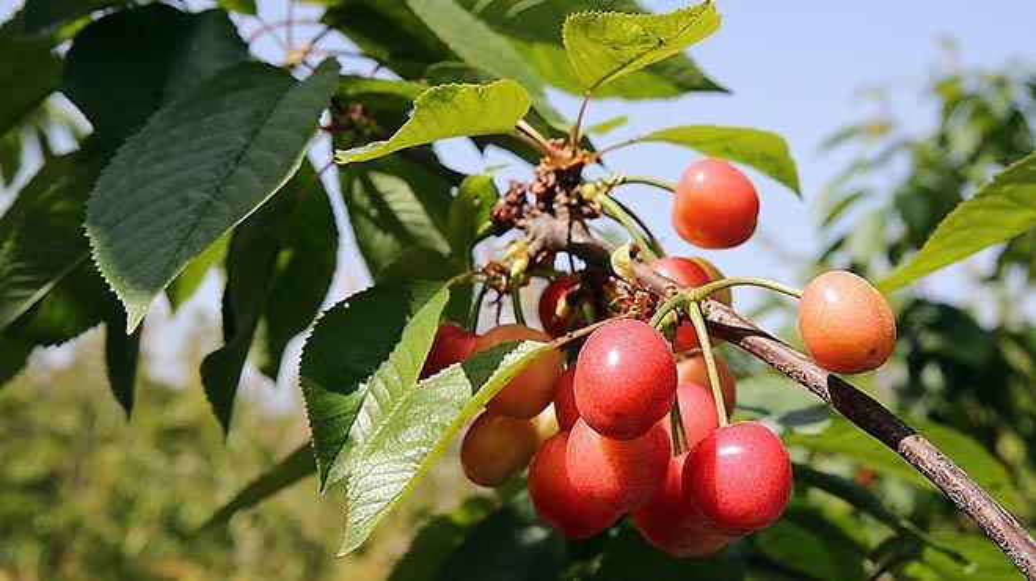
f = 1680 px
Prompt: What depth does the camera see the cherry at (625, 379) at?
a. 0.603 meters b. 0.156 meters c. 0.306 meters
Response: c. 0.306 meters

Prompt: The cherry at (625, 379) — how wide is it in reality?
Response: 0.019 meters.

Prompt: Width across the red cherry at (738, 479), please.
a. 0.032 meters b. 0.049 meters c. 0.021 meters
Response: c. 0.021 meters

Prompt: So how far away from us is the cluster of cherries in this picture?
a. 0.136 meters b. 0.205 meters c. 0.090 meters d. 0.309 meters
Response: d. 0.309 meters

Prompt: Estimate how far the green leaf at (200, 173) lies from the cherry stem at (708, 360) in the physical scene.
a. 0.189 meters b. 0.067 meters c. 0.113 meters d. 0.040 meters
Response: c. 0.113 meters

